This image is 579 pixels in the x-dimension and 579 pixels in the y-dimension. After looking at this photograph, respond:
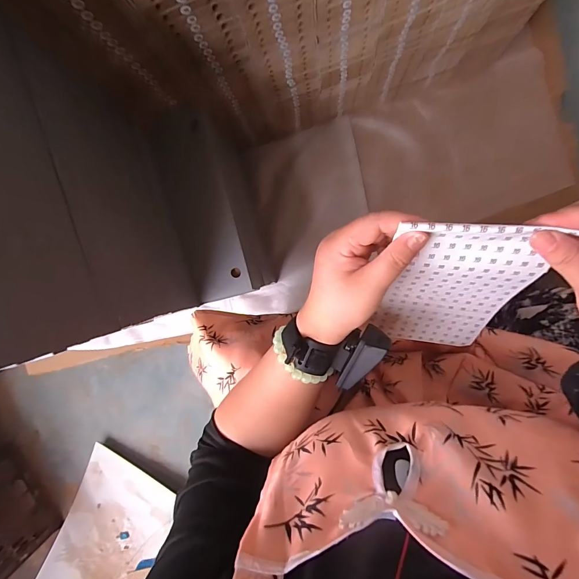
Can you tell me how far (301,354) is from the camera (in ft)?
0.996

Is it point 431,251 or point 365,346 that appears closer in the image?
point 431,251

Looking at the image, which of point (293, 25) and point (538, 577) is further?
point (293, 25)

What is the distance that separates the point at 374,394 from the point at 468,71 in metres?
0.588

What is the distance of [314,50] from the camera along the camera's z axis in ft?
1.456

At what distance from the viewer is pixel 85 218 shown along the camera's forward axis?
0.305m

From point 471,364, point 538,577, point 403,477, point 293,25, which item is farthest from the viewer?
point 471,364

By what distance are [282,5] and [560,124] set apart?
0.557m

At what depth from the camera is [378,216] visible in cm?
25.0

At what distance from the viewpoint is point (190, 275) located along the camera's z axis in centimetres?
49.8

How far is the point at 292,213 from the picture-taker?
0.683m

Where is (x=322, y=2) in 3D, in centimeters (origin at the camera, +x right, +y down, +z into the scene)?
(3.7, -30.9, 37.2)

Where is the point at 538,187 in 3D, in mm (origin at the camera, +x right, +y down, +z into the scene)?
(455, -186, 617)

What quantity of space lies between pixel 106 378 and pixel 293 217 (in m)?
0.666

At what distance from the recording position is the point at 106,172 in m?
0.365

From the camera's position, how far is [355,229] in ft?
0.837

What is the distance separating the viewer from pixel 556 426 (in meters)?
0.252

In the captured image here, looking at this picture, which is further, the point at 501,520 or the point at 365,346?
the point at 365,346

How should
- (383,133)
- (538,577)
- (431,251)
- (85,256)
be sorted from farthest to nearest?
(383,133)
(85,256)
(431,251)
(538,577)

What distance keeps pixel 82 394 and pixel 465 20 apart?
3.658 ft

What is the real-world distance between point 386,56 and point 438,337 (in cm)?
41.4

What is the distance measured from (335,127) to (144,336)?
1.942ft

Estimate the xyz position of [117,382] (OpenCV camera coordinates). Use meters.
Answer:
(-0.461, 0.252, 0.919)
